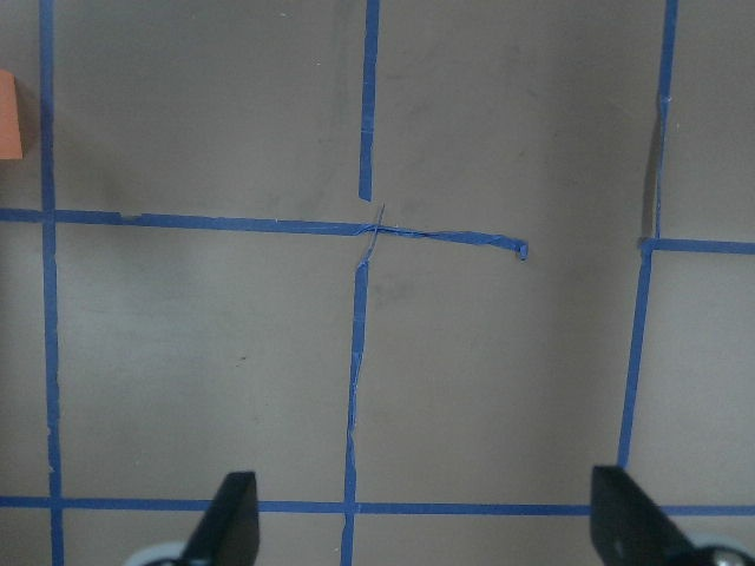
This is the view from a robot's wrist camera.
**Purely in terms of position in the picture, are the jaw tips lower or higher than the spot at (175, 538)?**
higher

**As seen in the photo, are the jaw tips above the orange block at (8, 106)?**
no

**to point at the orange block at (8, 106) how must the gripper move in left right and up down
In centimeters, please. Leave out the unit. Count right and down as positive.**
(-28.7, -16.3)

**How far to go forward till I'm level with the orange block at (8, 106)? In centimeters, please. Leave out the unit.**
25.4

